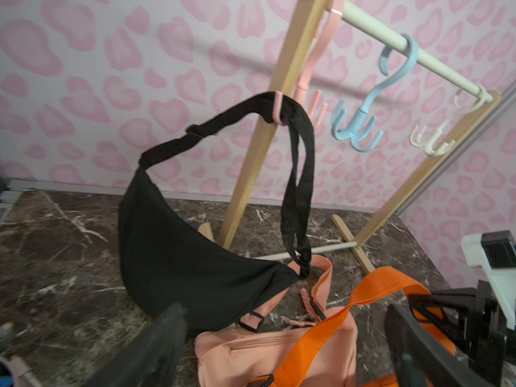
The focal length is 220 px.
depth to the strap @ (294, 365) (millimetres) = 323
Gripper-view vertical move to the strap @ (294, 365) = down
offset from gripper axis to the blue hook @ (344, 134) (millimetres) = right 81, up 16
the black bag @ (175, 267) lateral side relative to the gripper = left
the black bag @ (175, 267) forward separation from fingertips along the gripper's pointing direction (millimetres) = 197
lateral gap from the jaws to the strap @ (294, 365) (millimetres) = right 16
